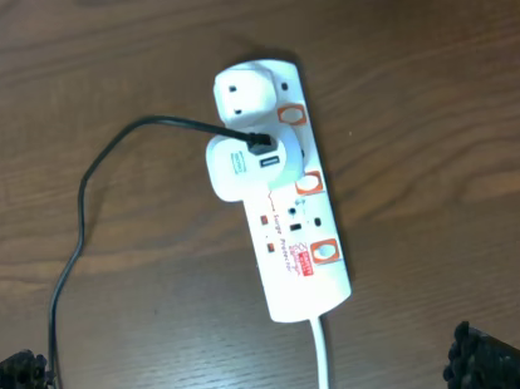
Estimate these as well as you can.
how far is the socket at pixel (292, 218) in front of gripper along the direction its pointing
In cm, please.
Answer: 21.7 cm.
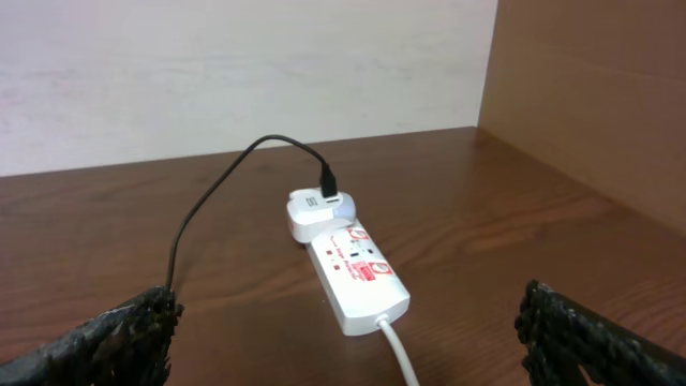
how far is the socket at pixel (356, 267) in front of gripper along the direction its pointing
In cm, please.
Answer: 18.7 cm.
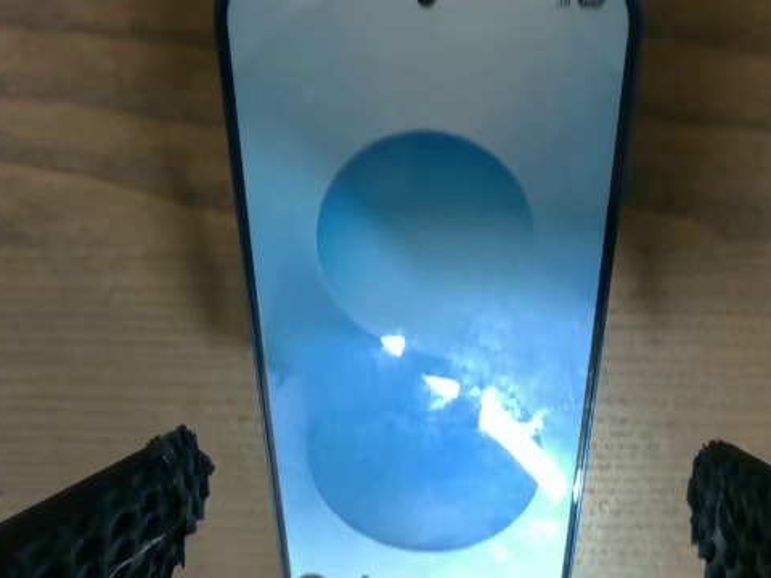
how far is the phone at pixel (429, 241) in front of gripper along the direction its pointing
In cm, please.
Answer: 2.6 cm.
